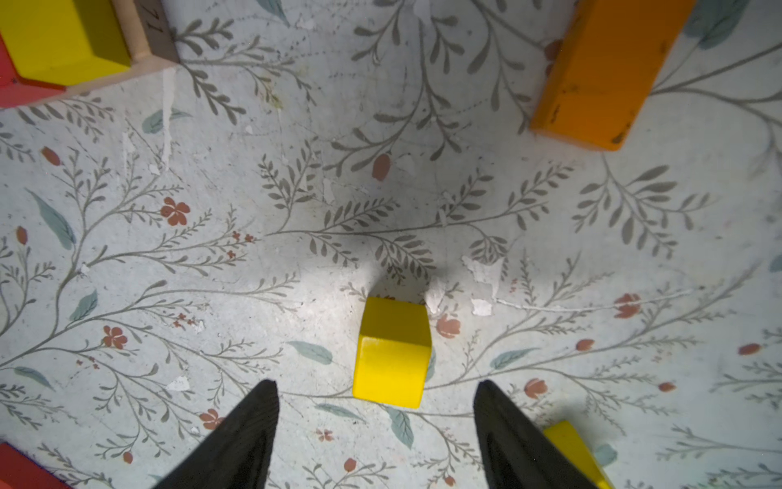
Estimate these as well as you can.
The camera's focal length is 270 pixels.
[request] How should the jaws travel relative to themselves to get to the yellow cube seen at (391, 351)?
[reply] 7 millimeters right; 1 millimeter up; 17 millimeters forward.
